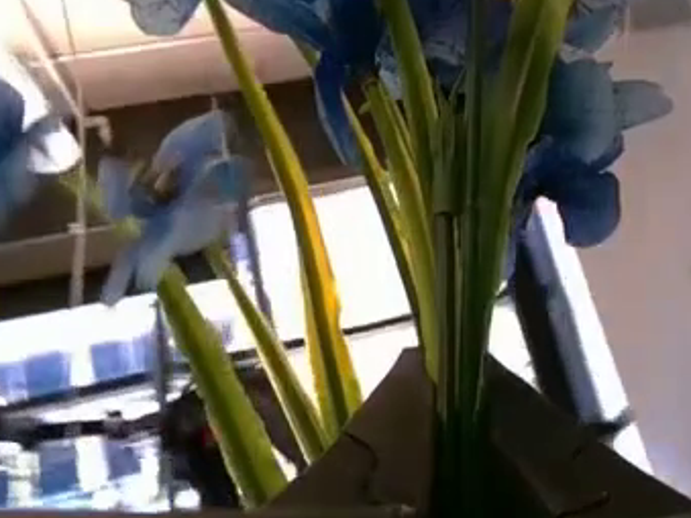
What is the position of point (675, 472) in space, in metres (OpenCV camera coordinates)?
(1.598, 1.030, 3.067)

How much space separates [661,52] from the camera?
11.330 ft

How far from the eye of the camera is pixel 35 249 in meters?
3.349

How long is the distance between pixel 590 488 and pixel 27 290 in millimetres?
3653

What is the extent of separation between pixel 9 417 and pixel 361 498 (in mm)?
1261

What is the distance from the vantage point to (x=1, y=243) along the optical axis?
10.850 feet

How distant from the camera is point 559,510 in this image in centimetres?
5.7

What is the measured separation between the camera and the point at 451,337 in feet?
0.324

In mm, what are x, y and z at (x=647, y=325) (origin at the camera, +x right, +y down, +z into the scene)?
(1530, 335, 3235)

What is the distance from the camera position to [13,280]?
10.953 ft

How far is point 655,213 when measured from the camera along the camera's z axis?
3.325 meters

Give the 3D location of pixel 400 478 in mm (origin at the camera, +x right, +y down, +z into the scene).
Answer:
(5, 21, 63)

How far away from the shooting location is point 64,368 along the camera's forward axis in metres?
3.317

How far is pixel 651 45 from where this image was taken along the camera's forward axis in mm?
3487
